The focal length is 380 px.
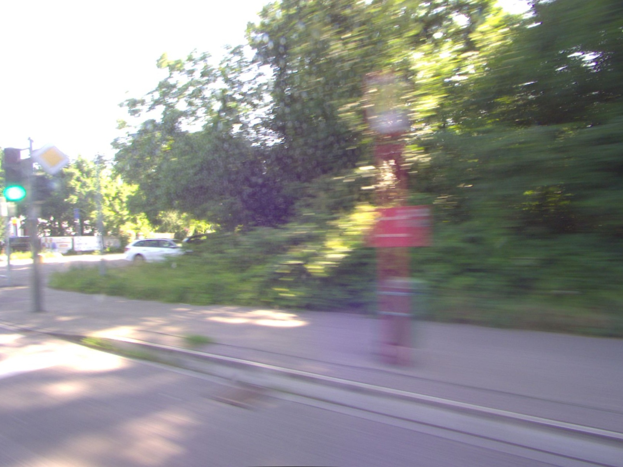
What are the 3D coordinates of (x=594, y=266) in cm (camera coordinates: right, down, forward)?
(457, 51, 643)

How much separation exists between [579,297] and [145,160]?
2078 cm

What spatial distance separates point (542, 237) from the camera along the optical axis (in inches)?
327

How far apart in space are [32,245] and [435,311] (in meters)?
31.9

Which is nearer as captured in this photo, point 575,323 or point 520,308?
point 575,323

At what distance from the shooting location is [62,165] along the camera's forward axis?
8.38 meters

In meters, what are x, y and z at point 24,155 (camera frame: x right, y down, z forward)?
(-6.10, -1.60, 7.85)

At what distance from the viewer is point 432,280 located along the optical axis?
6902mm

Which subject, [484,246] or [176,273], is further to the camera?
[176,273]

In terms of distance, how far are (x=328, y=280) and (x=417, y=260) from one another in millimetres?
1860

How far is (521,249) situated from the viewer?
7.21m

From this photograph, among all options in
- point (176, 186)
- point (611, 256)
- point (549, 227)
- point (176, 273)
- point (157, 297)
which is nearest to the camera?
point (611, 256)

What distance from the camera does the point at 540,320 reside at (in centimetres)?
592

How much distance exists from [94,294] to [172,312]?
15.4 feet

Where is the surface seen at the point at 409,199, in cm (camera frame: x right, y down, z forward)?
(264, -89, 1062)

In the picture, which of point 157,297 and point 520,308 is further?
point 157,297

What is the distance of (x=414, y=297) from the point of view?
4175 millimetres

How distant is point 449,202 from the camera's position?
11944 mm

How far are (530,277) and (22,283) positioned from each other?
51.4 ft

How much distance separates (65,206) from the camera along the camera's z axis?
32.3 meters

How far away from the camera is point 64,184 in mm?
31625

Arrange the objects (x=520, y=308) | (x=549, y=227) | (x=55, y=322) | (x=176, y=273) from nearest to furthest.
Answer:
(x=520, y=308), (x=55, y=322), (x=549, y=227), (x=176, y=273)

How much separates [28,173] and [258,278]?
5.54m
